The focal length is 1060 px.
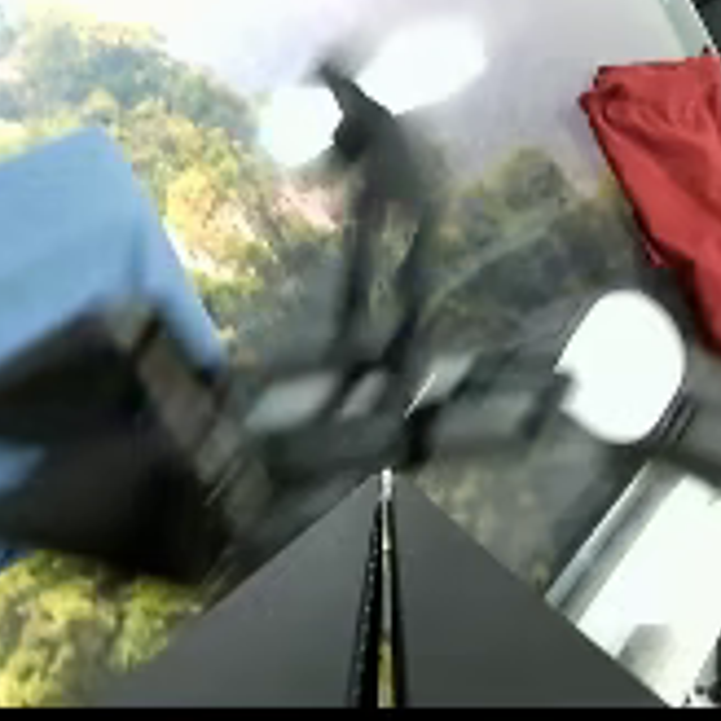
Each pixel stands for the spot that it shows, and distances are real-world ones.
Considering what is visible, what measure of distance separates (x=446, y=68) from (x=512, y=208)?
12.4 cm

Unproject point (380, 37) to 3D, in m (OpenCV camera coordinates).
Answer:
(0.015, -0.245, 0.798)

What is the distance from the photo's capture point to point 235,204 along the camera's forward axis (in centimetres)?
66.7

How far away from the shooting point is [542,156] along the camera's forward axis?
0.901m

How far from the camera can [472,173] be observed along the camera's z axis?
83.1 cm

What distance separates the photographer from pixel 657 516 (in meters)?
0.869

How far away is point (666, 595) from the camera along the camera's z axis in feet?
2.789

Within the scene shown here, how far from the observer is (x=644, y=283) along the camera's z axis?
967 millimetres

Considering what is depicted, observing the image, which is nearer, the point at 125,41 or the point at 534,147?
the point at 125,41

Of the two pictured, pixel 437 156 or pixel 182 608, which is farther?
pixel 437 156

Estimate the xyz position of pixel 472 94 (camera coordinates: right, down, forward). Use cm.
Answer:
(9.1, -21.7, 85.6)

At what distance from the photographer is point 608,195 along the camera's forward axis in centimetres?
95.6

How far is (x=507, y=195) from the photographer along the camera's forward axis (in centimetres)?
85.5

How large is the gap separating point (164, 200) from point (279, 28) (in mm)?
178

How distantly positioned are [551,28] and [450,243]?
11.55 inches

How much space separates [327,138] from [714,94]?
51.7 centimetres

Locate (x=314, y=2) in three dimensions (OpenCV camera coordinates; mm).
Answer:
(-33, -258, 760)

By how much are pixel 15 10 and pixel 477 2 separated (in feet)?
1.428

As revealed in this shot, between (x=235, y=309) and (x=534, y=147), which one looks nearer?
(x=235, y=309)

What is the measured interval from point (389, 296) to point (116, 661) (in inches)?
12.39

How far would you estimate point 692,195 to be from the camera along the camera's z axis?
99.6 centimetres
